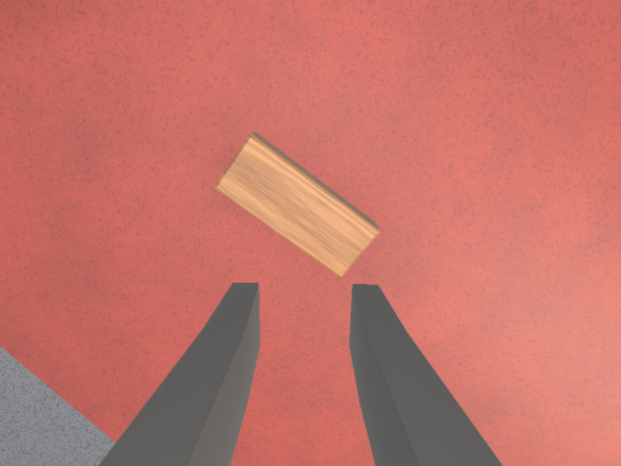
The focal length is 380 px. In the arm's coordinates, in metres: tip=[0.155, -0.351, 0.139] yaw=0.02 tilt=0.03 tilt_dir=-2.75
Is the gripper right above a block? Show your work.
Block: at (296, 204)
Going straight down, the gripper lands at: (313, 213)
Gap right in the image ≈ -0.010 m
Gap up in the image ≈ 0.005 m
Image right, in the arm's axes = (cos(yaw), sin(yaw)) = (cos(0.02), sin(0.02)) = (1.000, 0.020)
Image up, in the arm's axes = (-sin(yaw), cos(yaw)) = (-0.020, 1.000)
Move = gap right × image right + gap up × image up = -0.010 × (1.000, 0.020) + 0.005 × (-0.020, 1.000) = (-0.010, 0.005) m
New position = tip + move = (0.155, -0.351) + (-0.010, 0.005) = (0.145, -0.346) m
Length of the move = √((-0.010)² + 0.005²) = 0.011 m
Lined up (within 0.02 m)? 0.011 < 0.02, so yes
